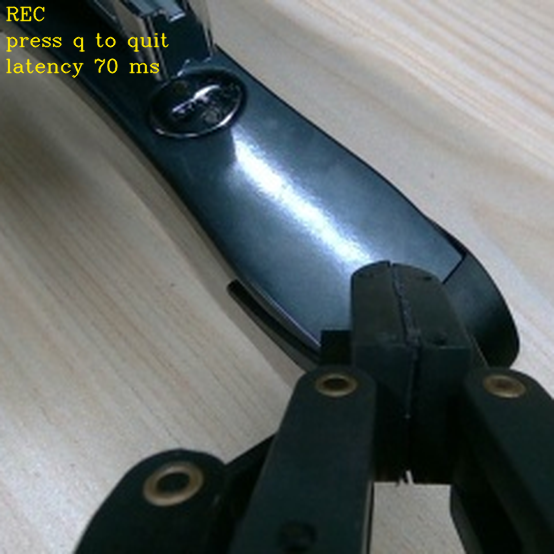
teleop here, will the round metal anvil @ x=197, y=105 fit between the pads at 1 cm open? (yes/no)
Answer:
No
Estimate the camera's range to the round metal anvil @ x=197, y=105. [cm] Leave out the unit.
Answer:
14
